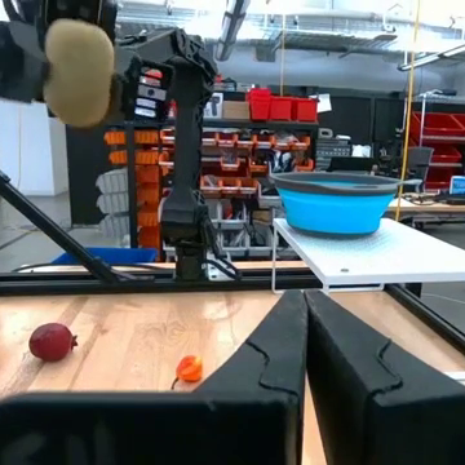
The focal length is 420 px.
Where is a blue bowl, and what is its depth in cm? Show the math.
Pixel: (337, 202)
Opposite edges: (284, 202), (387, 205)
Size in pixels = √((387 − 284)² + (205 − 202)²) = 103 px
Actual size ≈ 14.4 cm
Depth = focal length × actual size ÷ size in pixels = 420 × 14.4 ÷ 103 = 58.7 cm
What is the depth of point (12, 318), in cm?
62.5
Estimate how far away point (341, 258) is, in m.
0.499
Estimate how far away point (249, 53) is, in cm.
477.8
